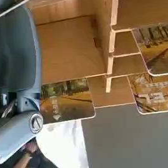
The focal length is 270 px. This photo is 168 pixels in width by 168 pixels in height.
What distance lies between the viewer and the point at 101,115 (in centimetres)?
41.0

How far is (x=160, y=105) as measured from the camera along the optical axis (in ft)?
0.684

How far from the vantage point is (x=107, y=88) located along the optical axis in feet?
0.764

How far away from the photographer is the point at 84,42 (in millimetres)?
224

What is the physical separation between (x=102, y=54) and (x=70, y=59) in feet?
0.082

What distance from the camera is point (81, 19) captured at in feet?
0.749

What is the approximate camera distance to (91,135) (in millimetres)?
399

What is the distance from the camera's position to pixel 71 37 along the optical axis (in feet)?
0.738

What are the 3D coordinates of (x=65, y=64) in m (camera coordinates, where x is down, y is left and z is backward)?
(-0.016, 0.016, -0.220)

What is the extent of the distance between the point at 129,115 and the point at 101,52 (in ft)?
0.675

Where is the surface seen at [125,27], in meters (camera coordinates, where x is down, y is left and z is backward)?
(-0.035, -0.025, -0.176)

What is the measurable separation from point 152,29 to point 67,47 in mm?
69

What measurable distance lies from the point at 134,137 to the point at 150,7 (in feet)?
0.820

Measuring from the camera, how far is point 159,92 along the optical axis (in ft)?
0.706

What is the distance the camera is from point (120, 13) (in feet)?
0.590

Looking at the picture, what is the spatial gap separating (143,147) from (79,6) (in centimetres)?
24.1

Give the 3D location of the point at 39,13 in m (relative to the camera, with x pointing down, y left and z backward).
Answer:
(-0.058, 0.036, -0.217)

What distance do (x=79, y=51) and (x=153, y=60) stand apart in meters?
0.073
